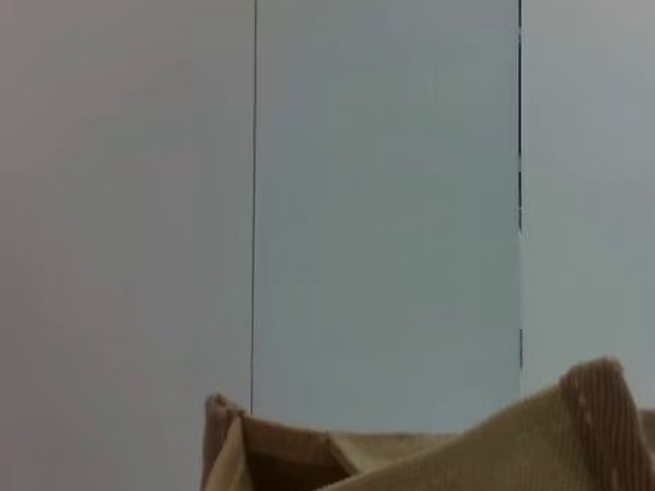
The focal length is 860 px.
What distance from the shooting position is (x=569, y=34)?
36.88 inches

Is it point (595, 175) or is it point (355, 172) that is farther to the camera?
point (595, 175)

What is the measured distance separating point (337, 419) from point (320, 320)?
88 mm

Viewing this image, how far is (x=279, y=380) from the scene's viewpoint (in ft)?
2.223

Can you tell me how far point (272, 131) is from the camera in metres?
0.684

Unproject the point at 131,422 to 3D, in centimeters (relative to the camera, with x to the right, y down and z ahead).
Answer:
(-13.0, 11.9, 57.8)

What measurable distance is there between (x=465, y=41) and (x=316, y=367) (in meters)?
0.402

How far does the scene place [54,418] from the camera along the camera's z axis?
21.24 inches

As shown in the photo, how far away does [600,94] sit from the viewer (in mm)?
915

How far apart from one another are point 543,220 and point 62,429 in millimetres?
587

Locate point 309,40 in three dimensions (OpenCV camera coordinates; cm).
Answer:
(-1.5, -17.1, 72.2)

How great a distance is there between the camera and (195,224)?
622mm

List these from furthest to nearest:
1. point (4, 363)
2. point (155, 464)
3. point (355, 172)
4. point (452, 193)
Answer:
point (452, 193), point (355, 172), point (155, 464), point (4, 363)

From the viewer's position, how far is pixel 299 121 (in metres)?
0.709

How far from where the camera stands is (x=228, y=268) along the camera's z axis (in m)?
0.643

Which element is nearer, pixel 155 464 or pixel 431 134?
pixel 155 464

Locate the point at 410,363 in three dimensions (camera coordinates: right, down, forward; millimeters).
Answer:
(79, 112, 807)

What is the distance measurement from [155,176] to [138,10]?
0.367 feet

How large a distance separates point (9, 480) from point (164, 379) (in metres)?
0.119

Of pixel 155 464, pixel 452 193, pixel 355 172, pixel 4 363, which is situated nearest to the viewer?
pixel 4 363

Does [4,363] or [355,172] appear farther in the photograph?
[355,172]

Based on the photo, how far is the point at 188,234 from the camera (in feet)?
2.022
